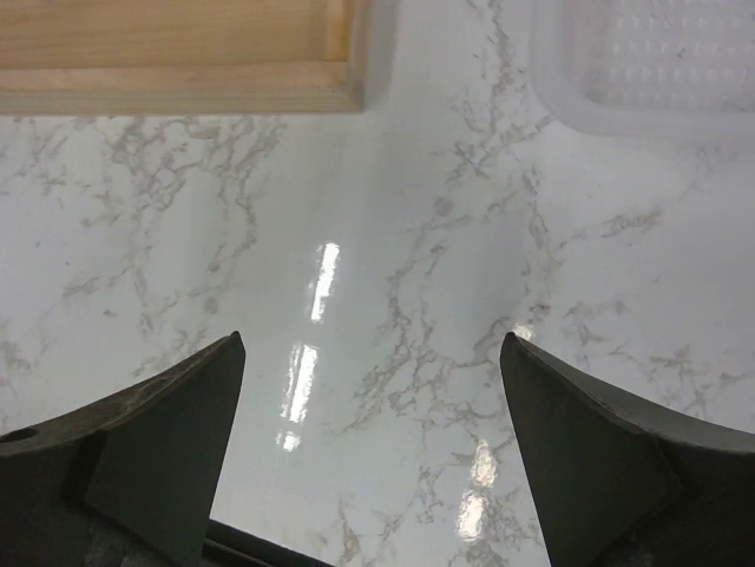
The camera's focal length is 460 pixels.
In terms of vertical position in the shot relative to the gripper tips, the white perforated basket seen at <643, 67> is further up.
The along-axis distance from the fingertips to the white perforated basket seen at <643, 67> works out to 21.6 cm.
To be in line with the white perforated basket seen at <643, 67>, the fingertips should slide 17.7 cm to the right.
